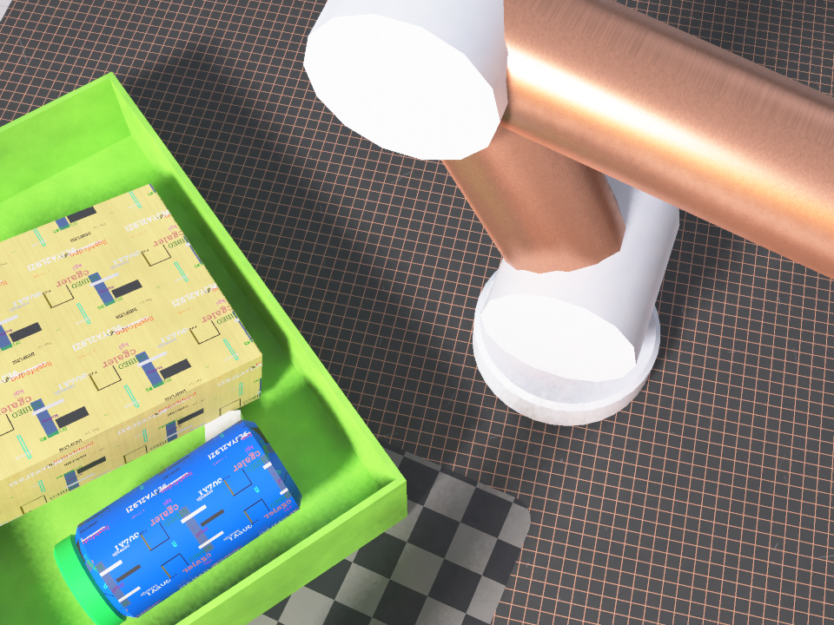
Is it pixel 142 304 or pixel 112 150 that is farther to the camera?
pixel 112 150

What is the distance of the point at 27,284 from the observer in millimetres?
733

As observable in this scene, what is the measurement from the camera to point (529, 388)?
0.760m

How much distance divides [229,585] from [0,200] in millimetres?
368

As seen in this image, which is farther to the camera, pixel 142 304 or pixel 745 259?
pixel 745 259

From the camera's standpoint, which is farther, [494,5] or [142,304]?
[142,304]

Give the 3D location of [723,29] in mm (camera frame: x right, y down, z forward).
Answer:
(268, -249, 957)

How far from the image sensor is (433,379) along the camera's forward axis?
801mm

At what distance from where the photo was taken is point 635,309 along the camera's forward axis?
667mm

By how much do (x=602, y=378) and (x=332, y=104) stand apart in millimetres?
271

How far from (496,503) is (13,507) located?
1.044ft

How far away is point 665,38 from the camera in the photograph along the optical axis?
0.512 meters

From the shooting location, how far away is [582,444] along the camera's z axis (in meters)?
0.778

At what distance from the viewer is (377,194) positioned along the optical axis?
87.7 centimetres

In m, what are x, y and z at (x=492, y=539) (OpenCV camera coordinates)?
(0.051, 0.155, 0.746)

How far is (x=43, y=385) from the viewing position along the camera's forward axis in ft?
2.283

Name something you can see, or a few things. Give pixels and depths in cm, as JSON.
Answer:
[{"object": "jar", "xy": [176, 525], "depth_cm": 67.4}]

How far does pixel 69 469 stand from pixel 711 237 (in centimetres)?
50.7
